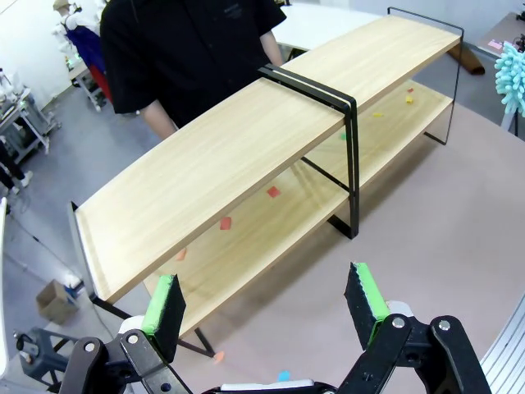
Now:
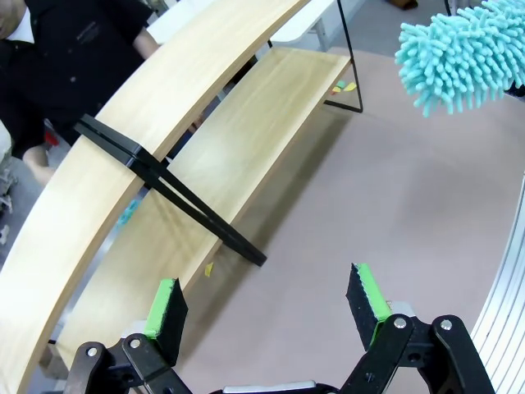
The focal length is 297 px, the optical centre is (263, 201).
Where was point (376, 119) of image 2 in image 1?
[454, 152]
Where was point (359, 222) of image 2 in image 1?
[434, 224]
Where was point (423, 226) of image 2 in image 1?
[480, 239]
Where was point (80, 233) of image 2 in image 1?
[282, 144]
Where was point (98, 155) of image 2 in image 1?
[291, 97]
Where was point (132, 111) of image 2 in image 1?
[321, 76]
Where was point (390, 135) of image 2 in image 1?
[464, 168]
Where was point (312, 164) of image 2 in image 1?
[403, 173]
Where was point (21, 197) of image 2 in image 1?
[62, 142]
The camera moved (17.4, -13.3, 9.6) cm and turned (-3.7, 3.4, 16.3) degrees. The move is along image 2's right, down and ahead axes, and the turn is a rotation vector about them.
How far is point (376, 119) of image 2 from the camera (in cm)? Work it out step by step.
Match in image 1: (454, 152)
Lens distortion: too large to triangulate
Depth ≈ 62.2 cm
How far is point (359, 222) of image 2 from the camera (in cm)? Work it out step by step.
Match in image 1: (434, 224)
Lens distortion: too large to triangulate
Depth ≈ 53.2 cm
